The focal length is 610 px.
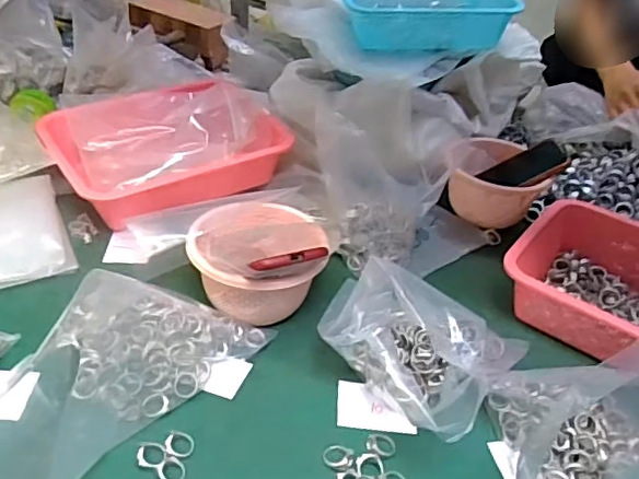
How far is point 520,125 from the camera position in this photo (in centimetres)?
111.4

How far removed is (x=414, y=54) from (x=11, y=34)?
66.8cm

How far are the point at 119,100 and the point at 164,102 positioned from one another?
65mm

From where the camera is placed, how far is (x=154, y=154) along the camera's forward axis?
837 millimetres

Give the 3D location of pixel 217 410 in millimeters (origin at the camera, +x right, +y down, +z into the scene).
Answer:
(-96, 161, 576)

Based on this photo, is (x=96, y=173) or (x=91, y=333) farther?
(x=96, y=173)

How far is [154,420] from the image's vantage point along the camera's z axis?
0.56 meters

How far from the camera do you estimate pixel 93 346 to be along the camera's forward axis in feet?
1.99

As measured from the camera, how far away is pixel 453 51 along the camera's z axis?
37.65 inches

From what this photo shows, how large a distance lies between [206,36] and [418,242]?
0.66 metres

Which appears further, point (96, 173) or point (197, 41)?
point (197, 41)

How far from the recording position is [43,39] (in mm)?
1019

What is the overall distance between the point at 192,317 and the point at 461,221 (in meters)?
0.43

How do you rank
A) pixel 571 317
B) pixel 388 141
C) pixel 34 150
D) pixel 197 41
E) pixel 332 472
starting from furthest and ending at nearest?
1. pixel 197 41
2. pixel 388 141
3. pixel 34 150
4. pixel 571 317
5. pixel 332 472

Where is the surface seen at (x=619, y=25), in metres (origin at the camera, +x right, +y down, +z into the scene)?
(0.582, -0.415, 1.188)

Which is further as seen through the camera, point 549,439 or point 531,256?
point 531,256

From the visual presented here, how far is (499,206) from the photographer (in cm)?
84.1

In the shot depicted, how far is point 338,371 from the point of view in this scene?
0.64 meters

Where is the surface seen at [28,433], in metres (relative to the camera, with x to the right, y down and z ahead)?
(-0.250, 0.167, 0.528)

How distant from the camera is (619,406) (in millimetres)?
607

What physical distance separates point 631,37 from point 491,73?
14.63 inches

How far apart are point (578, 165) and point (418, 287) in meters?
0.56

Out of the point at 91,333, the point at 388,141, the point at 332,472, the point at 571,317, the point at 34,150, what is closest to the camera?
the point at 332,472
